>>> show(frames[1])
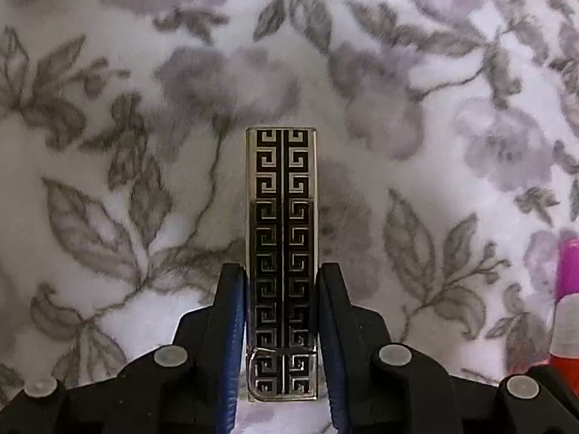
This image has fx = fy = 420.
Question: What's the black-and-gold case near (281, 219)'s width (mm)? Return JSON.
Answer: {"estimate_mm": 20}

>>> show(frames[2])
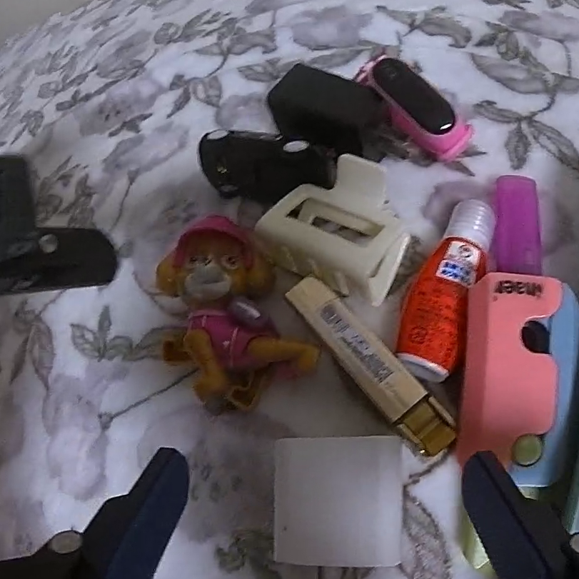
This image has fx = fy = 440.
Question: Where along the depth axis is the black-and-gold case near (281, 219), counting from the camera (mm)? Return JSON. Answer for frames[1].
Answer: {"estimate_mm": 117}

